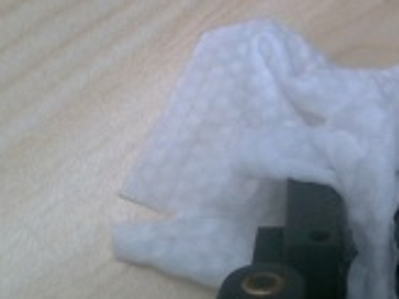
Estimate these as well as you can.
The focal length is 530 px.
- Please tell me the depth of the crumpled white wipe seen at (x=324, y=134) as seen from the camera.
- It's 9.1cm away.
- What's the z-distance of the spot at (x=8, y=290) from the camera?
- Estimated at 9.9cm.
- If you measured straight from the spot at (x=273, y=130) to the crumpled white wipe seen at (x=324, y=134) with a ruler, what would you get?
- They're about 0.9cm apart.
- How much distance separates the camera from the spot at (x=281, y=298)?
- The spot at (x=281, y=298) sits about 6.3cm away.
- Now find how far the spot at (x=57, y=86) is from the spot at (x=229, y=146).
- That's roughly 4.0cm.
- The spot at (x=205, y=292) — depth?
- The camera is 8.9cm from the spot at (x=205, y=292).
- The spot at (x=276, y=8) vs the spot at (x=229, y=146), which is nearer the lens?
- The spot at (x=229, y=146) is closer.
